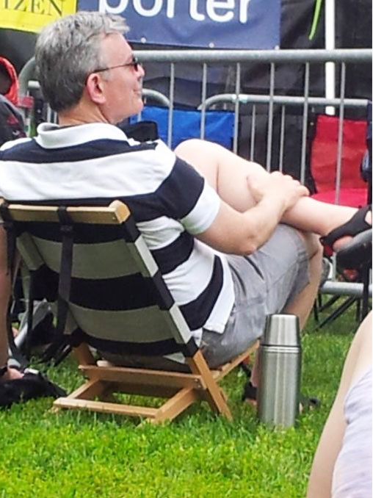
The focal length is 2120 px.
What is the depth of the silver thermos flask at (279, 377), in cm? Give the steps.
Endpoints: (282, 314), (278, 428)
True size ≈ 33.8 cm
Size in pixels = √((282 - 278)² + (428 - 314)²) = 114 px
Distance = focal length · true size / size in pixels = 2120 · 33.8 / 114 = 628.6 cm
